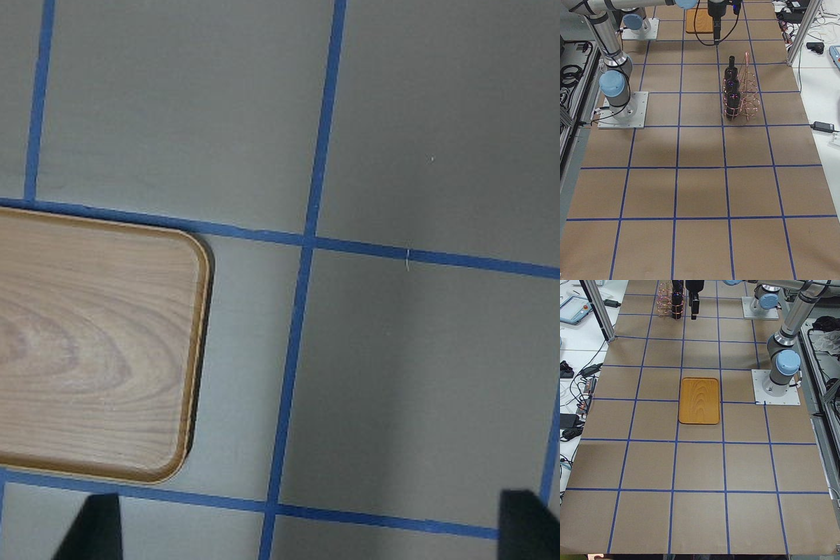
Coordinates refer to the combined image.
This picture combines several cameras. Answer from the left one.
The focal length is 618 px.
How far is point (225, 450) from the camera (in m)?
0.55
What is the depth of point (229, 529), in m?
0.55
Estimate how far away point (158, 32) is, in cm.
52.3
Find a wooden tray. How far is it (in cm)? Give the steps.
Location: (13, 335)
Edge pixels: (1, 465), (34, 214)
Size in pixels = √((34 - 1)² + (465 - 214)²) = 253 px
Real size ≈ 22.4 cm
Distance from the camera = focal length · real size / size in pixels = 618 · 22.4 / 253 = 54.7 cm
